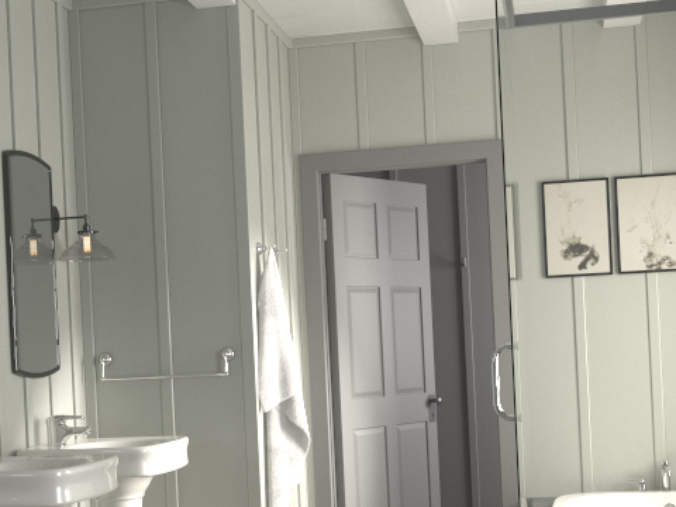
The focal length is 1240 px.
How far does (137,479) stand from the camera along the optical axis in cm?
463

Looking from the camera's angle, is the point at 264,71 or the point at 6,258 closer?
the point at 6,258

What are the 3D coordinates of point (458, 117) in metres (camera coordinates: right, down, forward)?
(0.59, -0.66, 6.16)

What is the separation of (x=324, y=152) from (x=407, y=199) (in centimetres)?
71

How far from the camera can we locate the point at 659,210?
315cm

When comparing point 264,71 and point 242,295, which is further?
point 264,71

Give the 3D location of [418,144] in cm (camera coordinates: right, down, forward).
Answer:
(40, -53, 618)

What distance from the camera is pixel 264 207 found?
5526 millimetres

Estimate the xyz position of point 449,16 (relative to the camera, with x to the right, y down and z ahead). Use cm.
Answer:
(50, -106, 568)

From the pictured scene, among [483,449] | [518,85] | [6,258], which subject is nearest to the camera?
[518,85]

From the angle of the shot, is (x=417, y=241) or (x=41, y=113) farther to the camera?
(x=417, y=241)

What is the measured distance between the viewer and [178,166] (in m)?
5.32

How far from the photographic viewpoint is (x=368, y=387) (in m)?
6.38

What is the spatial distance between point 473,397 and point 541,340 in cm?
421

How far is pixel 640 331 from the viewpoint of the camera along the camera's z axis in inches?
123

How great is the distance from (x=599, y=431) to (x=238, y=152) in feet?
8.34

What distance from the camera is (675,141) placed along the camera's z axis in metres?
3.15

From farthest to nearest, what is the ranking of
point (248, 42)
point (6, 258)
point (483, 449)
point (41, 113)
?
1. point (483, 449)
2. point (248, 42)
3. point (41, 113)
4. point (6, 258)

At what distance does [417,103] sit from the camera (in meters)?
6.19

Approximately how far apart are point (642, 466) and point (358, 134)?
3387 mm

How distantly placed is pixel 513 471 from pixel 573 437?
2.89m

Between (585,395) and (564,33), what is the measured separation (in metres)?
0.92
